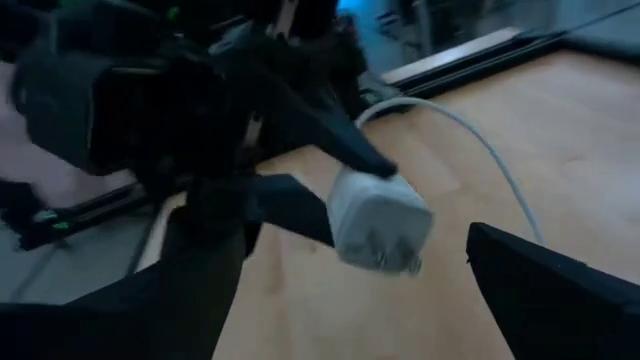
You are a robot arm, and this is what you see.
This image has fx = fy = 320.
The estimated width of the small white power adapter at (x=381, y=216) is 1.5 inches.
The small white power adapter at (x=381, y=216) is at a depth of 4.4 inches.
